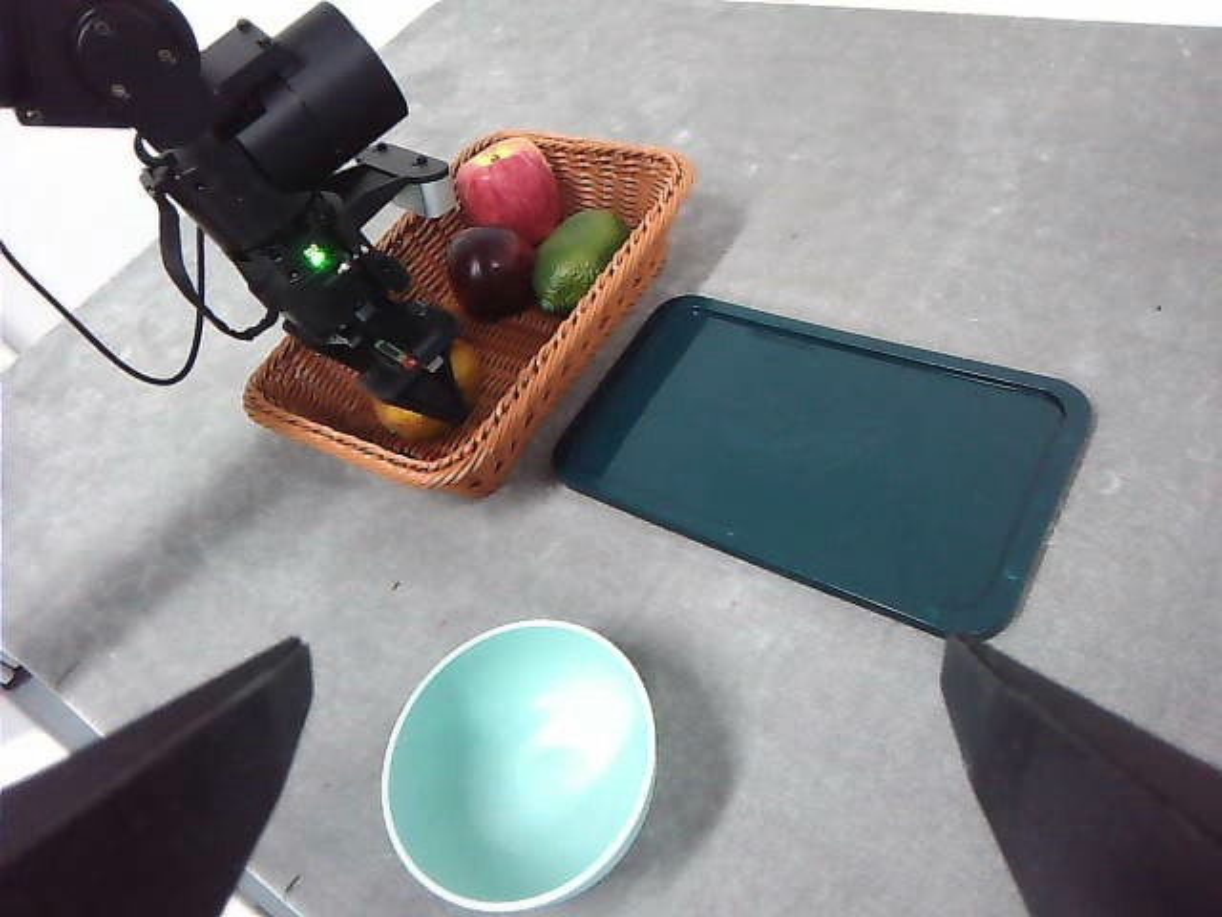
The width of the dark red-purple fruit at 491,268 is 0.05 m.
Checking the red apple against the bowl, the farther from the camera turns out to be the red apple.
Of the dark teal plate and the green fruit at 577,255, the camera is farther from the green fruit.
The estimated depth of the basket from the camera is 0.51 m.
